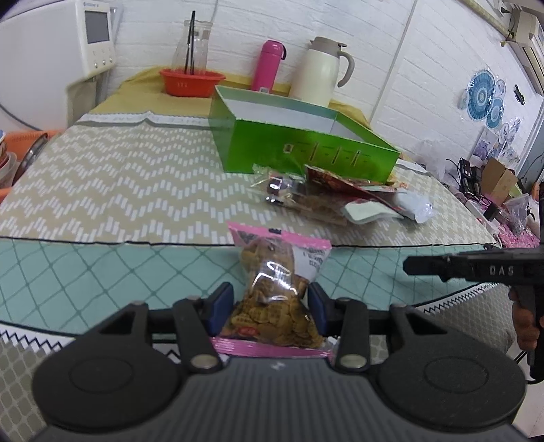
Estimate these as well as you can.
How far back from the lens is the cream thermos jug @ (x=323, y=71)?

It's 25.3 inches away.

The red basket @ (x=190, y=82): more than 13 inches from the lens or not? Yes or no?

Yes

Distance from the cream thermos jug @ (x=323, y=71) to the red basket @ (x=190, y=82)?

~15.1 inches

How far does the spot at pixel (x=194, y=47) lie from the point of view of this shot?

Roughly 19.6 inches from the viewpoint.

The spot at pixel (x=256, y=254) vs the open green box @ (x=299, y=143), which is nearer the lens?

The spot at pixel (x=256, y=254) is nearer.

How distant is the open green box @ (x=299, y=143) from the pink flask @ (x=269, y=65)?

Around 19.4 inches, point to point.

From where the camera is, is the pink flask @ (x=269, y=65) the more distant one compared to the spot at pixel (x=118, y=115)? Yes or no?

Yes

